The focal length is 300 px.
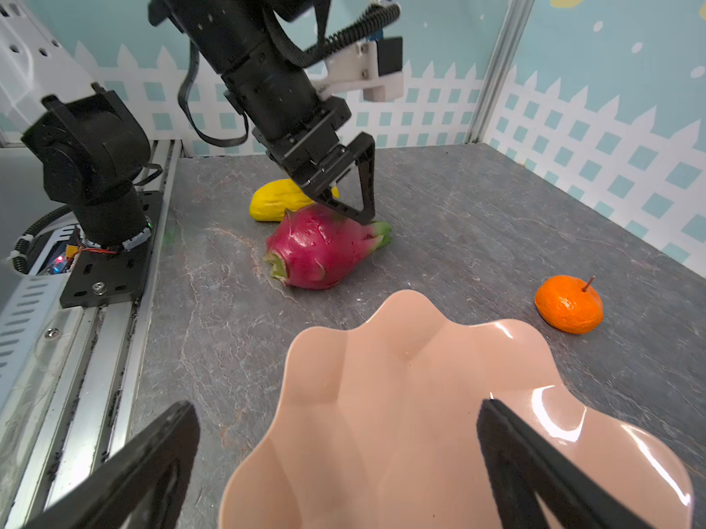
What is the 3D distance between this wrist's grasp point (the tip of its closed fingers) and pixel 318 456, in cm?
12.9

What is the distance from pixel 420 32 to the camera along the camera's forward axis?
0.62 m

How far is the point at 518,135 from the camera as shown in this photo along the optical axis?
28.05 inches

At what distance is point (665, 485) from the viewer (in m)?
0.19

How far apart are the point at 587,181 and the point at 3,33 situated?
827 mm

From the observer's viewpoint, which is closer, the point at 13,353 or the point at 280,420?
the point at 280,420

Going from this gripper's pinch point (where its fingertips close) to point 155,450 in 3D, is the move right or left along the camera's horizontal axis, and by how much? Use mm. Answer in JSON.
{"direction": "left", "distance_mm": 44}

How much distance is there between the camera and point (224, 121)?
58.7 centimetres

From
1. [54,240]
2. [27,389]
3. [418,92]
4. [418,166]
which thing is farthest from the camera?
[418,92]

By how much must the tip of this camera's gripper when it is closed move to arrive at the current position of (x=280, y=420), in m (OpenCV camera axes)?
(-0.040, 0.046, 0.093)

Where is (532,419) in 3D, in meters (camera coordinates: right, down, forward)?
(0.134, 0.108, 0.234)

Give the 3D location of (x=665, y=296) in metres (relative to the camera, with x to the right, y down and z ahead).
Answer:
(0.401, 0.038, 0.405)

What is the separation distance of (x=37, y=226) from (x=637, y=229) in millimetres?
898

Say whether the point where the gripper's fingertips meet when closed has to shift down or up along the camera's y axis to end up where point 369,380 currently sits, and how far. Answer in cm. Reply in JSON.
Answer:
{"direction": "down", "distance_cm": 4.1}

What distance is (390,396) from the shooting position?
0.822 ft

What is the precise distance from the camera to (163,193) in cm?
43.8

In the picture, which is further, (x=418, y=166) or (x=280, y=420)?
(x=418, y=166)

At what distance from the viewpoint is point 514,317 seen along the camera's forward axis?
1.144 feet

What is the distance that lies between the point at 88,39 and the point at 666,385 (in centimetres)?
87.2

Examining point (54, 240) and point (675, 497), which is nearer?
point (675, 497)

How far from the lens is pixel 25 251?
0.32 metres

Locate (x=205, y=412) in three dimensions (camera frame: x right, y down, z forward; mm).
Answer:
(-118, 109, 233)

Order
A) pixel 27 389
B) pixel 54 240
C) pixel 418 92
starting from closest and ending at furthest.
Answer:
pixel 27 389 < pixel 54 240 < pixel 418 92

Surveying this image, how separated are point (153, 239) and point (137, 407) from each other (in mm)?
209

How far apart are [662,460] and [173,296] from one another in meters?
0.40

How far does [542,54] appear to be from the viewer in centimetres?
63.7

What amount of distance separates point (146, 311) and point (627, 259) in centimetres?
63.4
